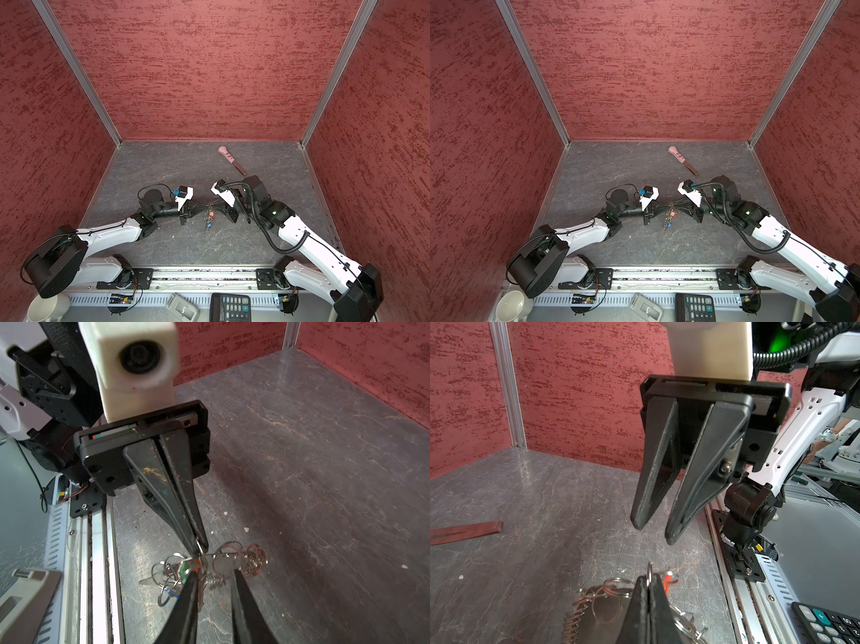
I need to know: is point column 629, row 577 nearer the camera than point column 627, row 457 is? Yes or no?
yes

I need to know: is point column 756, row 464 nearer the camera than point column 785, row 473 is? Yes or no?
yes

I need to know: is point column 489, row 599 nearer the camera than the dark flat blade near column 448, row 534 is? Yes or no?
yes

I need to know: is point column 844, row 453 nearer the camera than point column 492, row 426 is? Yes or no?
no

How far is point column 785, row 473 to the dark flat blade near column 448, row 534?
about 25.0 in

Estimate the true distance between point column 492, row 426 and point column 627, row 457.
about 18.4 in

